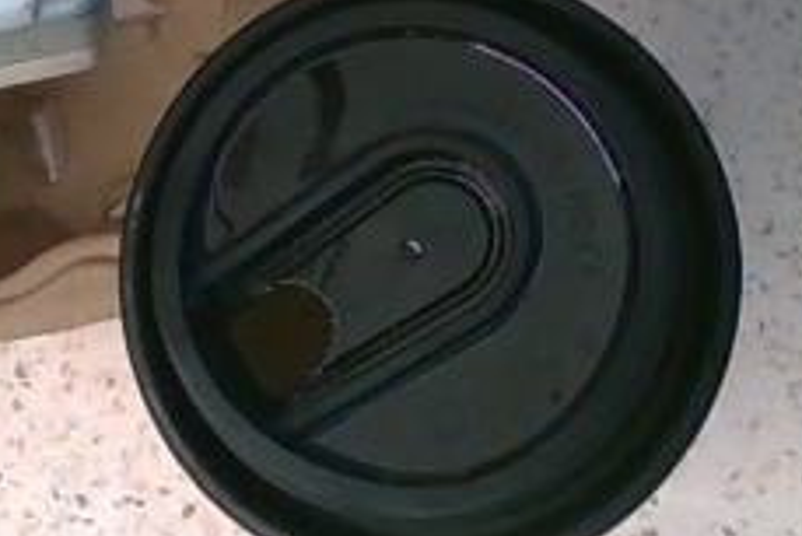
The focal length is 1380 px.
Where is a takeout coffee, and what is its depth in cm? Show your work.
Position in the image: (429, 275)
Edges: (134, 203), (729, 351)
Apparent size = √((729 - 134)² + (351 - 203)²) = 613 px
True size ≈ 8.5 cm
Depth = focal length × true size / apparent size = 1380 × 8.5 / 613 = 19.1 cm
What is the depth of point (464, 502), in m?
0.18
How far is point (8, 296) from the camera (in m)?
0.28
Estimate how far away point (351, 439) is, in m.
0.18
